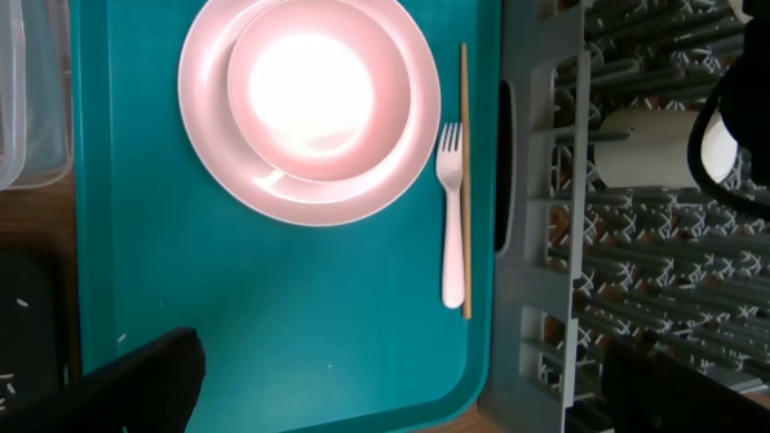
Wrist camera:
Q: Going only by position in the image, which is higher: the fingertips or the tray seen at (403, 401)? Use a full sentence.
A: The fingertips are higher in the image.
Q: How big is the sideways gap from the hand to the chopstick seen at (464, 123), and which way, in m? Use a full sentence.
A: Seen from the wrist camera, the chopstick seen at (464, 123) is offset from the fingertips by 0.052 metres to the right.
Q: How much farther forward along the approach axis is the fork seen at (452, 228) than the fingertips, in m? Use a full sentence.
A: The forward distance from the fingertips along the gripper's axis to the fork seen at (452, 228) is 0.245 metres.
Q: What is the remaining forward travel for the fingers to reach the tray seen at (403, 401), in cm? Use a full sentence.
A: Ignoring sideways offset, the tray seen at (403, 401) is ahead of the fingertips along the gripper's axis by 18.1 centimetres.
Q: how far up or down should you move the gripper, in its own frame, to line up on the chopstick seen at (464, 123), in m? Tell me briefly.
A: You'd move 0.027 metres down.
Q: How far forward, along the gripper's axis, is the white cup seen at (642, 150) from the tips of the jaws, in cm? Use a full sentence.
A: Along the tool axis, the white cup seen at (642, 150) sits beyond the tool tip by 25.7 centimetres.
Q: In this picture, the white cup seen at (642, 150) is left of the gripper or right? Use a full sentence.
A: To center on the white cup seen at (642, 150), the arm must translate right.
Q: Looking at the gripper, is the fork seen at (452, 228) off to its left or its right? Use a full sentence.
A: Measured against the claw, the fork seen at (452, 228) lies right.
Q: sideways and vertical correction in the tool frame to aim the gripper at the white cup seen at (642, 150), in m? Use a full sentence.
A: It's 0.197 metres to the right and 0.041 metres down in the gripper's frame.
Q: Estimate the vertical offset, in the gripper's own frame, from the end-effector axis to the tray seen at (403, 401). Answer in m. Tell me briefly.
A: It's 0.245 metres down.
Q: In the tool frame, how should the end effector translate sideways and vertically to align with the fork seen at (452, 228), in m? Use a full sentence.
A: The gripper should go 0.042 metres to the right and 0.108 metres down.
